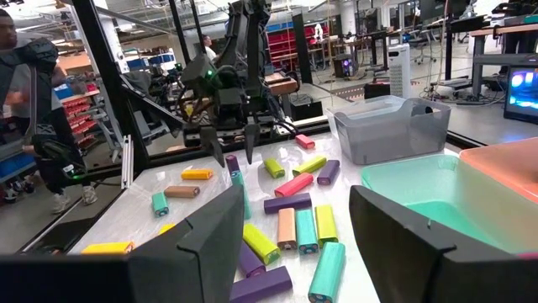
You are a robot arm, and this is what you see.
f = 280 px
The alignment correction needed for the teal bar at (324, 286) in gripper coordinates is 45 mm right and 165 mm down.
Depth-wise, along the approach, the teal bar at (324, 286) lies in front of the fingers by 113 mm.
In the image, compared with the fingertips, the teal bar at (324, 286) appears lower.
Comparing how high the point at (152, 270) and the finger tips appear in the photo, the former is lower.
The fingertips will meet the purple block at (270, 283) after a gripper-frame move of 9 mm left, 176 mm down and 128 mm forward.
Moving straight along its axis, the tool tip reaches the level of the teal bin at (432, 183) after 246 mm.
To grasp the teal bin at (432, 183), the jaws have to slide right.
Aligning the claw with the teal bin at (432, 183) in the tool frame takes 218 mm right and 118 mm down.
